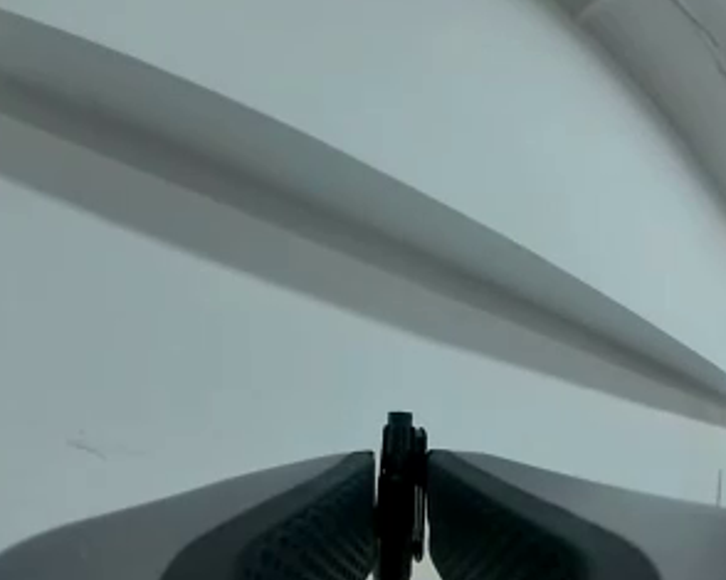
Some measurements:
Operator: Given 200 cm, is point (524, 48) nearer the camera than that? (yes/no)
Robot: yes
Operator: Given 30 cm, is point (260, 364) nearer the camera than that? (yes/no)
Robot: no
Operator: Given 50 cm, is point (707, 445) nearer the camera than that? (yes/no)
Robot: no
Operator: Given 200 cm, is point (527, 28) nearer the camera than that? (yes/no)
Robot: yes
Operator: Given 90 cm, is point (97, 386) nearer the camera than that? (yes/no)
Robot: yes
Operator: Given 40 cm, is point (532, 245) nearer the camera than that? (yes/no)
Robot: no
